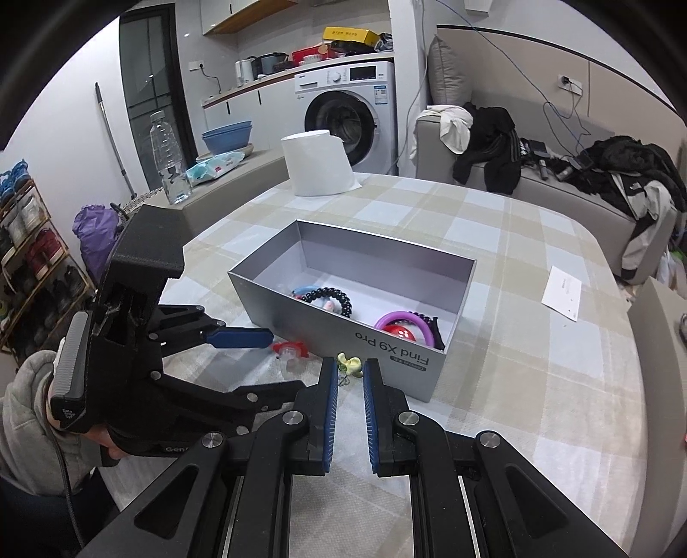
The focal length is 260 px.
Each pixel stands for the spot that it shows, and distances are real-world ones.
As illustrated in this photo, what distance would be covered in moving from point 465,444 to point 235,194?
600 mm

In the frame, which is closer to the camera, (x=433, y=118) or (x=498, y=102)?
(x=433, y=118)

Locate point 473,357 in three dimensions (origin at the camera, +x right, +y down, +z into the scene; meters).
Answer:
(0.101, 0.049, 0.199)

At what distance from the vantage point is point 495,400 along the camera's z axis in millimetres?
168

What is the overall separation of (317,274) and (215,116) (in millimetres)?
2303

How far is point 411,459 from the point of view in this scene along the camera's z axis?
2.51 inches

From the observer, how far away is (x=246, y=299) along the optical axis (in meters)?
0.219

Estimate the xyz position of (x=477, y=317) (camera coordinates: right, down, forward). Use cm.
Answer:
(11.8, 1.9, 22.9)

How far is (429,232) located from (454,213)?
0.266ft

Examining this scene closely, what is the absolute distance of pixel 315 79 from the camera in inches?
42.96

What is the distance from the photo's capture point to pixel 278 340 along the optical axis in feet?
0.753

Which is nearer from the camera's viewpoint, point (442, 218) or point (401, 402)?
point (401, 402)

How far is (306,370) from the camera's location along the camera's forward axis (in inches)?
8.11

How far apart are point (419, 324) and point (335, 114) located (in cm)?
149.8

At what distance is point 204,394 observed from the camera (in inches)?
4.72

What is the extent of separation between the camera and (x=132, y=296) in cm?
7.6

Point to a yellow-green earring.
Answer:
(349,364)

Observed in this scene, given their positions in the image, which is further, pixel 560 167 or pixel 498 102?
pixel 498 102
